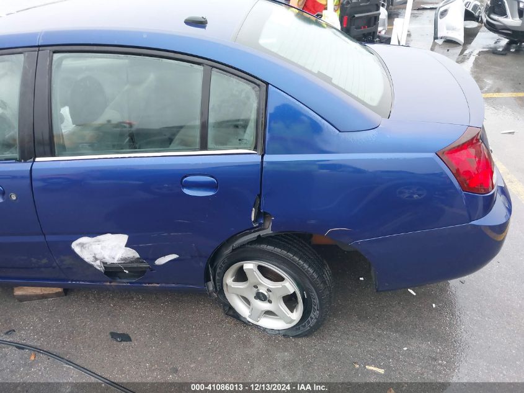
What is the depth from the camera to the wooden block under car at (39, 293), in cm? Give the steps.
Opposite edges: (13, 294), (66, 294)
Actual size parallel to the image plane ≈ 33.5 cm
Size in the image = 66 - 13 = 53 px
Focal length ≈ 420 px
Depth = focal length * actual size / size in the image = 420 * 33.5 / 53 = 265.5 cm
